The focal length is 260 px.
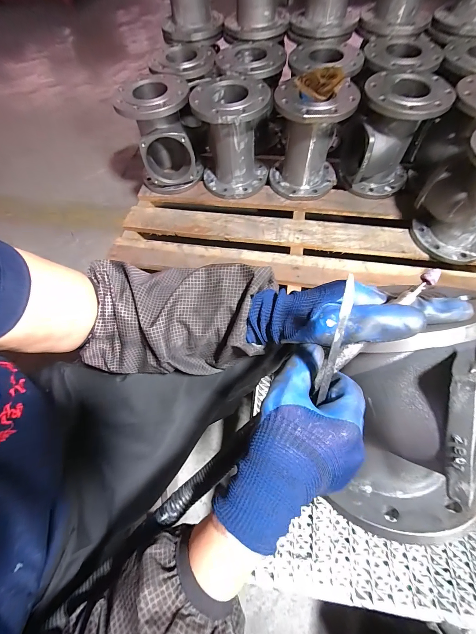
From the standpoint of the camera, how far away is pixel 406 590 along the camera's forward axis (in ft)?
1.245

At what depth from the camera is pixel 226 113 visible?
0.662m

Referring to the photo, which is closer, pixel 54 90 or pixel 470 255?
pixel 470 255

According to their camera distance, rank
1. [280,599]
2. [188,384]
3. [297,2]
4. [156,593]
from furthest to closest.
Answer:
[297,2] → [280,599] → [188,384] → [156,593]

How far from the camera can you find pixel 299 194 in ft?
2.775

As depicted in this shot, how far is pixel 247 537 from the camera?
0.570ft

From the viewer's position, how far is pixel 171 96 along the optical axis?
70.2 cm

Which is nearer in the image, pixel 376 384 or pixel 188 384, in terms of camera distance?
pixel 376 384

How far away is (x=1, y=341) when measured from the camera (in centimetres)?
20.8

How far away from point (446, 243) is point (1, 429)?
3.101 feet

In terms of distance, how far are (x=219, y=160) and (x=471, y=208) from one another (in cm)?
68.6

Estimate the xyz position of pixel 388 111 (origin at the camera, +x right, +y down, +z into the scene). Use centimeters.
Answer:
(36.2, -49.7, 62.7)

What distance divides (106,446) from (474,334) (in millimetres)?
409

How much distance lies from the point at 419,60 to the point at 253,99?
0.473 metres

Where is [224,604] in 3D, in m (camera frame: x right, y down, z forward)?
(-0.010, 0.199, 0.180)

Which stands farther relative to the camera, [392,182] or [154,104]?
[392,182]

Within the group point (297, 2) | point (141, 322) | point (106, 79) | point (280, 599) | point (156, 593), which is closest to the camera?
point (156, 593)

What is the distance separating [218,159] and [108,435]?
0.820 meters

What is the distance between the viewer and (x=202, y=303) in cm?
27.7

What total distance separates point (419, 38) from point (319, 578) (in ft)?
4.453

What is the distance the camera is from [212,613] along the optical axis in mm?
173

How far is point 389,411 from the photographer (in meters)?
0.265

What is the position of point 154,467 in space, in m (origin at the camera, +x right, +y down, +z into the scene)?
(-0.117, 0.210, 0.362)
